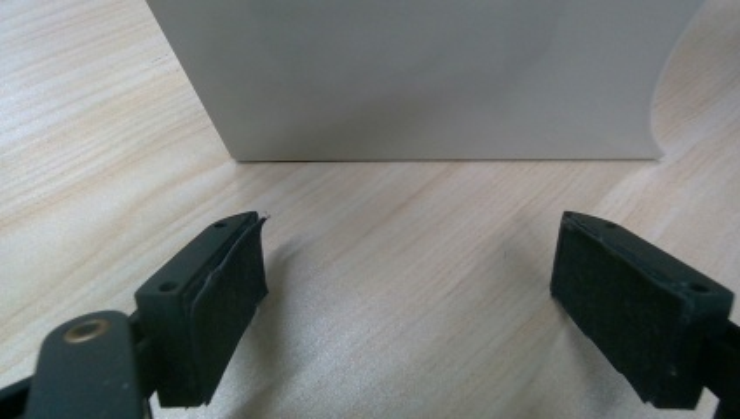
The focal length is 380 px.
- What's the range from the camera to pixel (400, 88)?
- The camera is 0.105 m from pixel (400, 88).
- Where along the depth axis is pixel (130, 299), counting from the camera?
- It's 0.109 m away.
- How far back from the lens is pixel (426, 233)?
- Somewhere near 0.119 m.
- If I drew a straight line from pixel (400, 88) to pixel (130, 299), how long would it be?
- It's about 0.098 m.
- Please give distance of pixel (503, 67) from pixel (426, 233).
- I get 0.052 m.
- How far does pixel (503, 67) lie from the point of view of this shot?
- It's 0.100 m away.
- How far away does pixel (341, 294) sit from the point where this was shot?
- That's 0.110 m.
